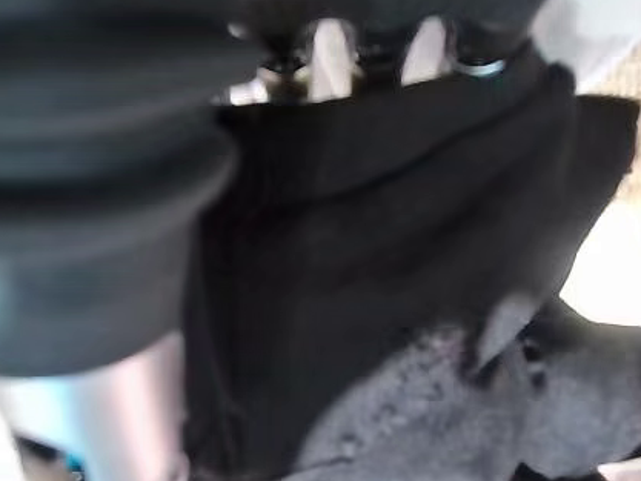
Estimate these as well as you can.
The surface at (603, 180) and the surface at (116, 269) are 5.4 inches apart.
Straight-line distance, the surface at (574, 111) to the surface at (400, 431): 3.8 inches.
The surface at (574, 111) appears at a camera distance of 5.3 inches.
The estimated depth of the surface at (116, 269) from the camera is 2.6 inches.
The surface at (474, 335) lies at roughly 5.1 inches from the camera.
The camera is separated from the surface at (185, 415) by 4.1 inches.
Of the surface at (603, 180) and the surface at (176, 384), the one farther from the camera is the surface at (603, 180).
